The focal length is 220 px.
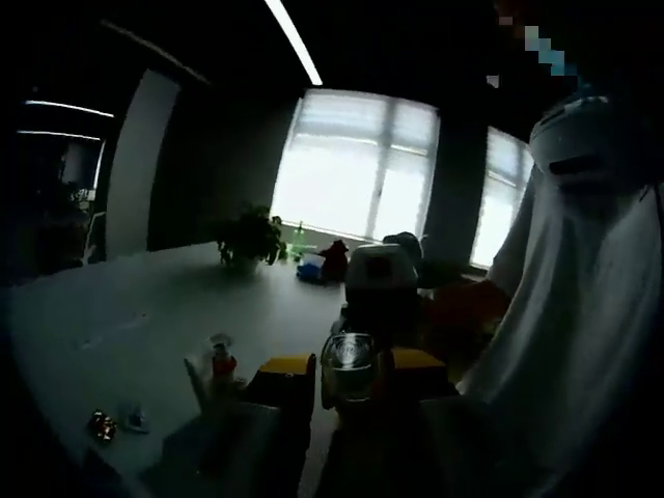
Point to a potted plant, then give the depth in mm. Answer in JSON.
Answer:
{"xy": [247, 241], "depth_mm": 967}

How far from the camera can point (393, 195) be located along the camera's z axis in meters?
2.390

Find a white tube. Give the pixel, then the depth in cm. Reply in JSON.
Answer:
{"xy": [197, 379], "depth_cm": 21.2}

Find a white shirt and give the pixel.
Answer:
(581, 311)

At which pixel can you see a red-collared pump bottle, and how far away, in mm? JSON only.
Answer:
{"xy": [220, 365], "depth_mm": 265}

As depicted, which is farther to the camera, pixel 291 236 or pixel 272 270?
pixel 291 236

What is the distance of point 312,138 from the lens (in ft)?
8.016

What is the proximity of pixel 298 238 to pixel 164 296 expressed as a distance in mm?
1247

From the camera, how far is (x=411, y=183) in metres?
2.336

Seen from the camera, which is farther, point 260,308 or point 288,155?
point 288,155

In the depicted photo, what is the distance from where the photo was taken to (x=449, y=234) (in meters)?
2.260

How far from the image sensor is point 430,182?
2.273 meters

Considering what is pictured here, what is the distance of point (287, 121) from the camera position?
7.682 feet

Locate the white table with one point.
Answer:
(125, 311)

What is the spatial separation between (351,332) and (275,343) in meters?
0.446

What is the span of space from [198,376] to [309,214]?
2.430m

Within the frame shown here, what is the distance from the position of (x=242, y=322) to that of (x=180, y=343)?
0.745 ft

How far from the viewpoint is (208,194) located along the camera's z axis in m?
2.566

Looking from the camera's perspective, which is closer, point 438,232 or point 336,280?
point 336,280

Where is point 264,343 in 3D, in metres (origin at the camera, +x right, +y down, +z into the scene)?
(-0.200, 0.260, 0.542)

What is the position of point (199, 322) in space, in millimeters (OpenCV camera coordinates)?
(-411, 219, 542)

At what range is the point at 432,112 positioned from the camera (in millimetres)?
2156
